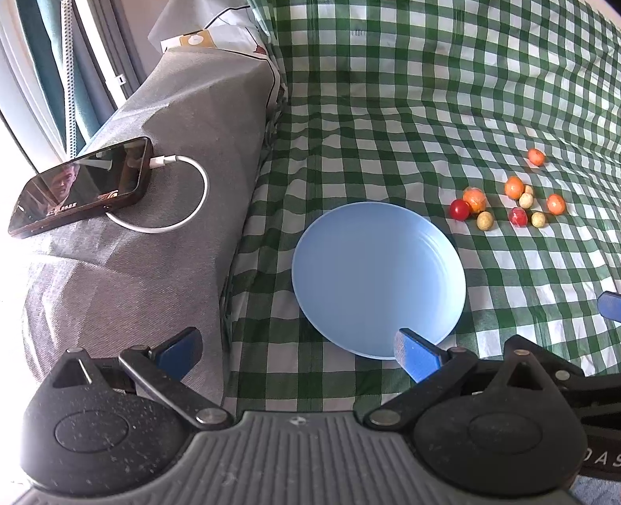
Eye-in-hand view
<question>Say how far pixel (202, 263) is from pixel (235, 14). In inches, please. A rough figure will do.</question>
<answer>21</answer>
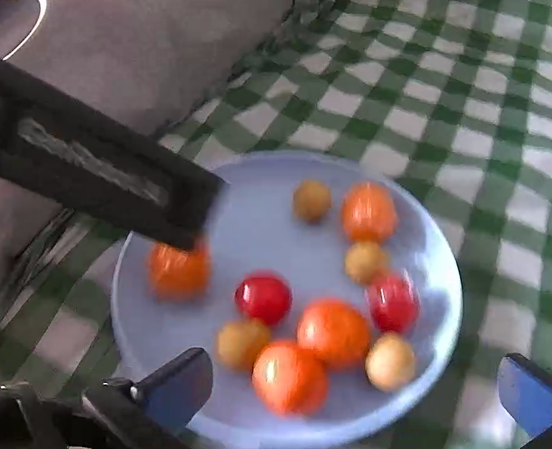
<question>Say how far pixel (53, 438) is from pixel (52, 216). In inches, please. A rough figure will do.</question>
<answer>11</answer>
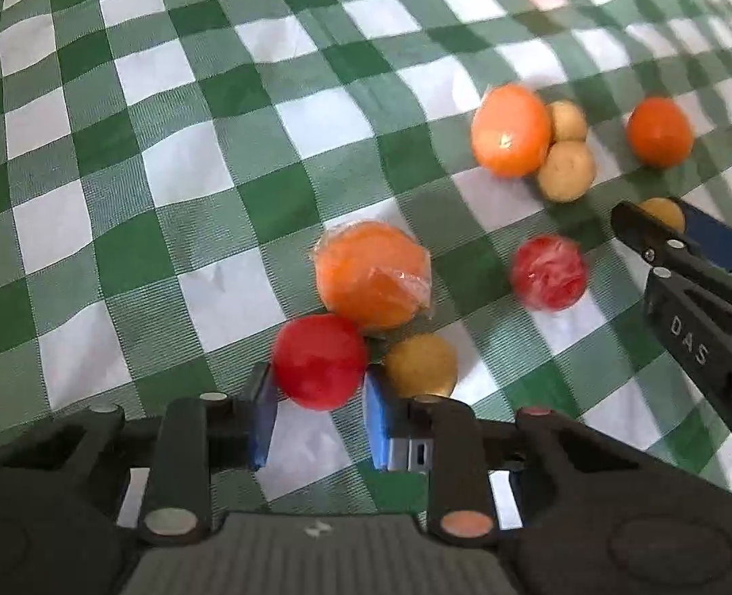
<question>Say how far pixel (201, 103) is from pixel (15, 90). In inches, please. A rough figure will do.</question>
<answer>4</answer>
